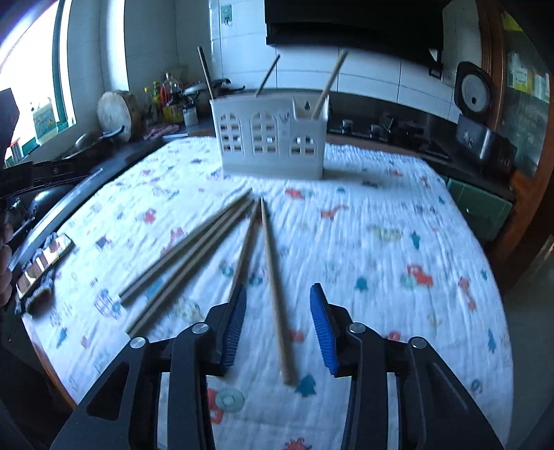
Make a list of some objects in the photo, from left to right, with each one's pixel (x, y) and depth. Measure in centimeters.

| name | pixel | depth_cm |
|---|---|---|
| dish soap bottle | [150, 113] | 78.4 |
| dish soap bottle | [155, 92] | 80.0 |
| wooden chopstick | [157, 268] | 21.4 |
| wooden chopstick | [207, 242] | 24.8 |
| wooden chopstick | [241, 267] | 21.8 |
| white plastic basket | [275, 135] | 31.3 |
| wooden chopstick | [288, 374] | 13.8 |
| wooden chopstick | [321, 100] | 29.2 |
| gas stove | [387, 129] | 72.8 |

